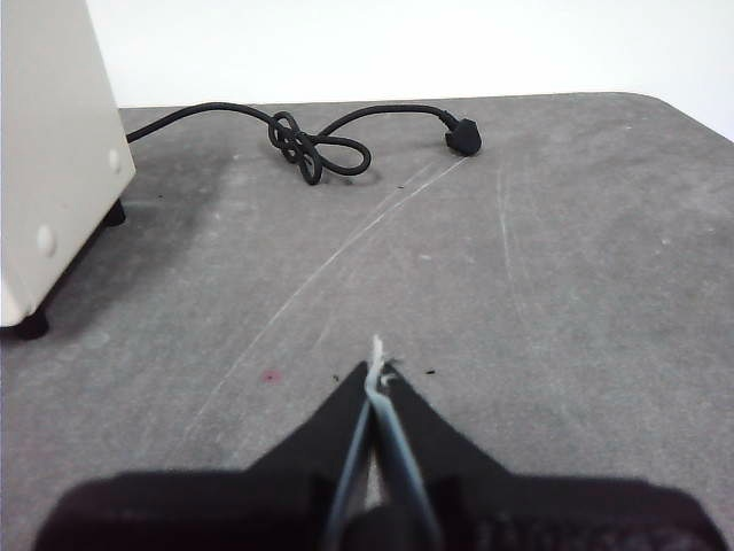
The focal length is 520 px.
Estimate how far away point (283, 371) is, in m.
0.289
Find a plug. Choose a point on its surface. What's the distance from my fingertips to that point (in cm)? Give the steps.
Where the fingertips would meet: at (375, 373), depth ≈ 13.4 cm
Plug: at (465, 136), depth ≈ 53.5 cm
Forward = object depth - fingertip depth = 53.5 - 13.4 = 40.1 cm
Right of the fingertips ≈ 9.2 cm
Down from the fingertips ≈ -16.8 cm
Distance = √(forward² + right² + down²) = √(40.1² + 9.2² + (-16.8)²) = 44.4 cm
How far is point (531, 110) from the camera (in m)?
0.667
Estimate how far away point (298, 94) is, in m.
0.718
